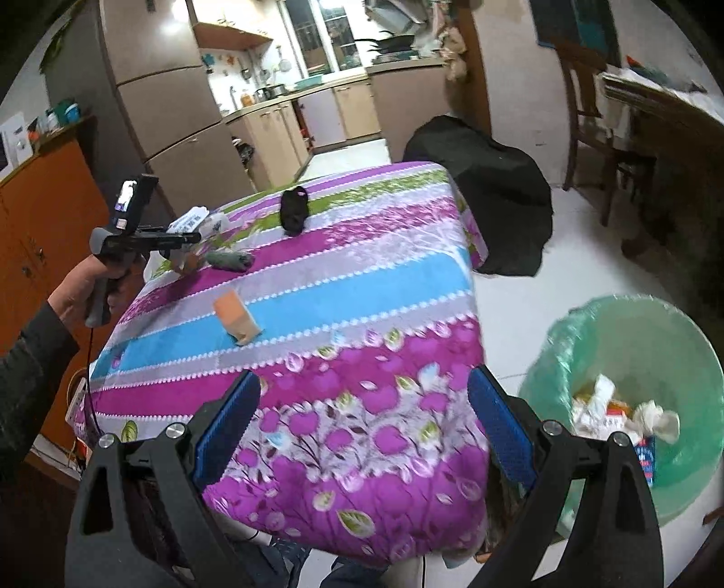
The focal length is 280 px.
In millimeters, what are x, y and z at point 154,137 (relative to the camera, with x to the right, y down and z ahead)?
(-770, -593, 656)

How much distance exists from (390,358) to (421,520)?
0.404 ft

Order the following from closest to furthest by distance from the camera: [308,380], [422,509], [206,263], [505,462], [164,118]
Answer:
[505,462] → [422,509] → [308,380] → [206,263] → [164,118]

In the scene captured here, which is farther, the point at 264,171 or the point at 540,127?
the point at 264,171

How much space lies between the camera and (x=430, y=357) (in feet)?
0.662

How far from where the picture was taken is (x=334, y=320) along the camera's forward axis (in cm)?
25.1

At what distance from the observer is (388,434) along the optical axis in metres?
0.168

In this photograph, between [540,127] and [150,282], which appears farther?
[540,127]

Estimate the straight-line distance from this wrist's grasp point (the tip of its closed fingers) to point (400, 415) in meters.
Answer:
0.067

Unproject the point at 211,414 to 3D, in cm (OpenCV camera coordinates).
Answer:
(-5.3, 4.0, 8.0)

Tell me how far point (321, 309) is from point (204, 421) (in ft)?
0.634

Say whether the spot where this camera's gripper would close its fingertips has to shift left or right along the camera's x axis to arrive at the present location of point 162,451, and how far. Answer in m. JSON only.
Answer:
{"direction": "left", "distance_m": 0.060}

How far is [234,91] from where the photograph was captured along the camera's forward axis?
1.954 metres

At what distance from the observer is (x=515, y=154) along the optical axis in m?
1.049

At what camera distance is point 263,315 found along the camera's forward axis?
0.280m

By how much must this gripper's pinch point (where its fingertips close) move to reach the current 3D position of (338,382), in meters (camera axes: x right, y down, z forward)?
(-0.022, 0.027, 0.076)

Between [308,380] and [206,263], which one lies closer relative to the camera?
[308,380]

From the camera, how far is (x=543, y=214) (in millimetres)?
1030

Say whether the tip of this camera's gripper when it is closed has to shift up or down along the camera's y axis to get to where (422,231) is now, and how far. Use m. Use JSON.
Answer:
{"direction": "up", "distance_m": 0.116}

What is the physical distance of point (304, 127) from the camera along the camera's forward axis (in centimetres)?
263.8

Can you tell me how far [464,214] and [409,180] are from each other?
0.163 meters

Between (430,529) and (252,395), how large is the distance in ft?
0.421

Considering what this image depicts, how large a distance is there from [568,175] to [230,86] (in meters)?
3.017

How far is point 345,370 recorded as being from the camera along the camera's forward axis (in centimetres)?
21.2

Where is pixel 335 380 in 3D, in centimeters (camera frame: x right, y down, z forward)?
(-2.3, 6.2, 20.7)

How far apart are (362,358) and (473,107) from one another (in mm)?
1573

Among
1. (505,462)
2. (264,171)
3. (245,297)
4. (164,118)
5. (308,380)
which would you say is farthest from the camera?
(264,171)
